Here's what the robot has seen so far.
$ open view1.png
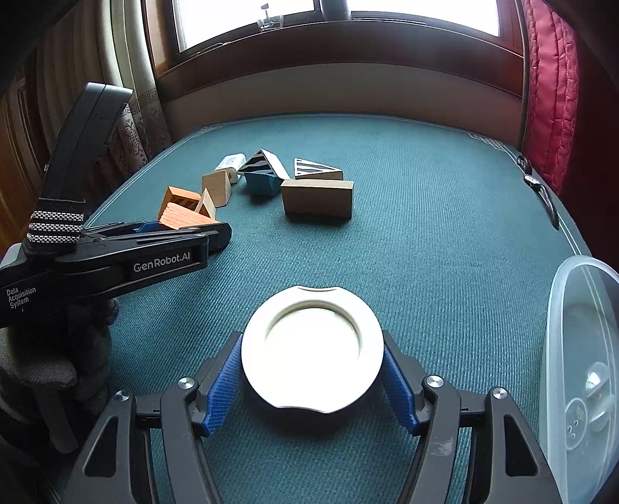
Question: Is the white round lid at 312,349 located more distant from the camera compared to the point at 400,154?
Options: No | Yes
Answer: No

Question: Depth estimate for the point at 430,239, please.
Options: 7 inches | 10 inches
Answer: 7 inches

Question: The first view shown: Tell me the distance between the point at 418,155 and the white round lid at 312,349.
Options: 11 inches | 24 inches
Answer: 11 inches

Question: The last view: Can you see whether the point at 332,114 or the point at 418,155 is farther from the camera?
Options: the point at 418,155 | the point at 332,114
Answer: the point at 332,114

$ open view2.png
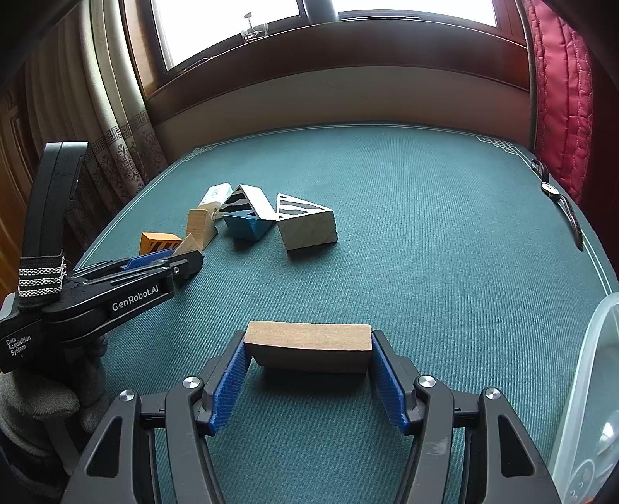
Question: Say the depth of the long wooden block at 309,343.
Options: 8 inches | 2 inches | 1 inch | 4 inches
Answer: 4 inches

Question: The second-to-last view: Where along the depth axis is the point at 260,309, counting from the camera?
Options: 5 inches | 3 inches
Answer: 5 inches

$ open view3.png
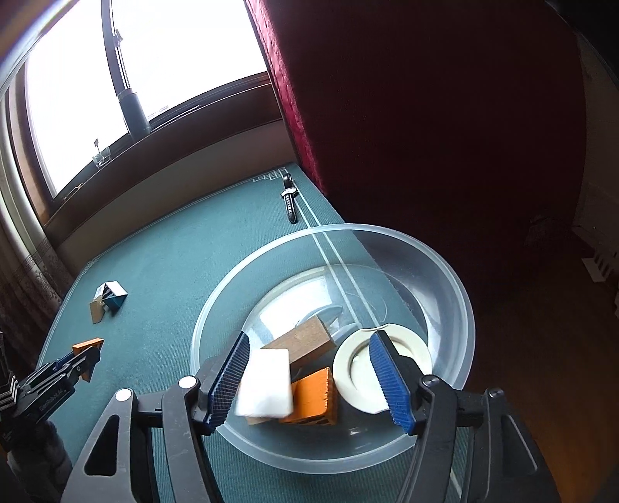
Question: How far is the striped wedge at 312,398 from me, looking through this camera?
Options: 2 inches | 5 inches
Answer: 5 inches

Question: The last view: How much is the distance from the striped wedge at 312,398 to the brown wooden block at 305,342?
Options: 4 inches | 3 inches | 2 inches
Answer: 2 inches

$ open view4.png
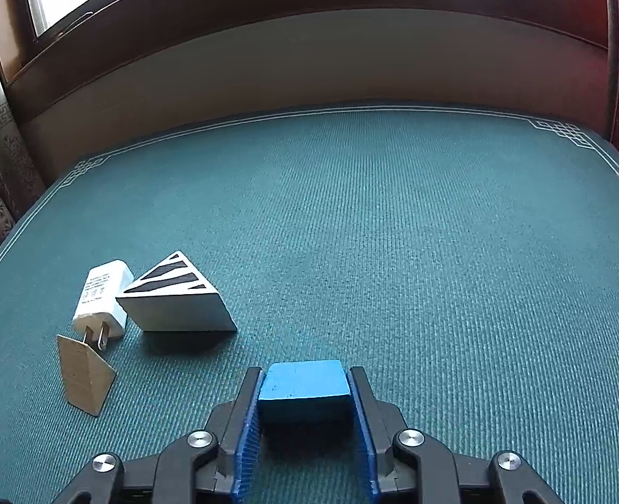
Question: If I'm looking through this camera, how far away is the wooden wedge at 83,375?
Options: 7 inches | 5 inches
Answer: 5 inches

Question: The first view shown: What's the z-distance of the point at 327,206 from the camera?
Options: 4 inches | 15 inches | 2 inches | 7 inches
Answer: 7 inches

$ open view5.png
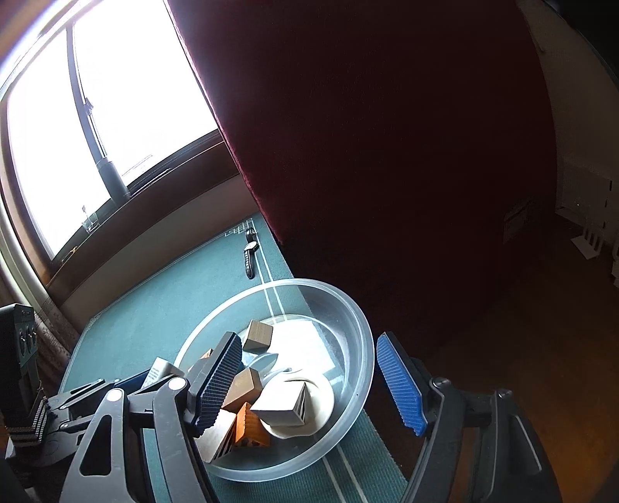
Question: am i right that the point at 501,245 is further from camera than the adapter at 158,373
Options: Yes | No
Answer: Yes

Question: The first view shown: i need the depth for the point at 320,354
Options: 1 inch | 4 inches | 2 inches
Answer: 4 inches

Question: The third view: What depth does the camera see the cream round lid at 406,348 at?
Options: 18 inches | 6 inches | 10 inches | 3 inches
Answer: 6 inches

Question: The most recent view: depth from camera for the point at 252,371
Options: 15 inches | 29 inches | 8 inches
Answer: 8 inches

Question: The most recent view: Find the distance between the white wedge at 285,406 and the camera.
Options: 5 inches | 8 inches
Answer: 5 inches

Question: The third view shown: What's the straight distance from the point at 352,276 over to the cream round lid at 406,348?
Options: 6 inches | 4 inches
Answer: 4 inches

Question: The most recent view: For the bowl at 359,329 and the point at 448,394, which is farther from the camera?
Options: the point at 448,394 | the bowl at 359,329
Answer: the bowl at 359,329

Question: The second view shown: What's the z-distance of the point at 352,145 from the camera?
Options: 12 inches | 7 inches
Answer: 12 inches

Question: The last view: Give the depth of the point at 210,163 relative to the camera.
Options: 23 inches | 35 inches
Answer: 23 inches

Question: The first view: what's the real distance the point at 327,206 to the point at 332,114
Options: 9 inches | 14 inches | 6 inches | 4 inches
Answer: 14 inches

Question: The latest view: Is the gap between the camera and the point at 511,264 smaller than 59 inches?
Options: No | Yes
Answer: Yes

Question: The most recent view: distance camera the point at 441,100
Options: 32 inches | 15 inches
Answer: 15 inches

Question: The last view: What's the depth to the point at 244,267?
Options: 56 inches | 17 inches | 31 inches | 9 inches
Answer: 17 inches

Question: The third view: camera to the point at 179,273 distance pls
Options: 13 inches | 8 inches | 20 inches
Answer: 13 inches

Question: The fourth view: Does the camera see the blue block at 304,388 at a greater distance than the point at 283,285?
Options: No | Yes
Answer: No

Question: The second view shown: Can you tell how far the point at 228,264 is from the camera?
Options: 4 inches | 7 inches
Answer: 7 inches

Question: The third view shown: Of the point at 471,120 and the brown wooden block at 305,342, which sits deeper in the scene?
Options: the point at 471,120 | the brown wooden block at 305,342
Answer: the point at 471,120

